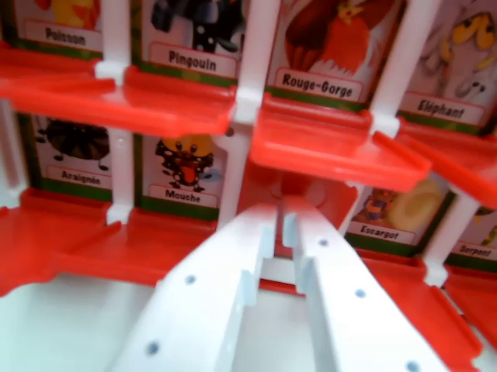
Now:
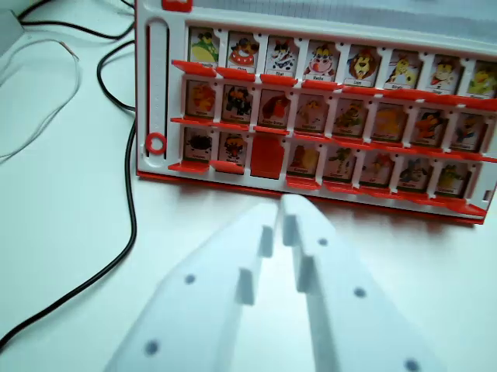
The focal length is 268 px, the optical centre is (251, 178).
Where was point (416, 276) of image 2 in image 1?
out of view
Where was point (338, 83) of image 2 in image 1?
out of view
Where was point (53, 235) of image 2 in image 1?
out of view
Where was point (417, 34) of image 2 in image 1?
out of view
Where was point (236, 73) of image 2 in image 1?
out of view
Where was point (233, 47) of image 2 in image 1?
out of view
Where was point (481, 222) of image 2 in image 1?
out of view
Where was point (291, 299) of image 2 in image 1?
out of view
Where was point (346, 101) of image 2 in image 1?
out of view
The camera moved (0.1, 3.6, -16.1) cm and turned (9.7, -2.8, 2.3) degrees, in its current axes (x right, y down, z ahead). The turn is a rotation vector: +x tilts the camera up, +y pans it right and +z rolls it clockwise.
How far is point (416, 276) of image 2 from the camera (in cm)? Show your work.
Match in image 1: out of view, so can't triangulate
Depth by eye ~ 21.2 cm
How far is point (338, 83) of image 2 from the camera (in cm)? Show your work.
Match in image 1: out of view, so can't triangulate
Depth by eye ~ 21.0 cm
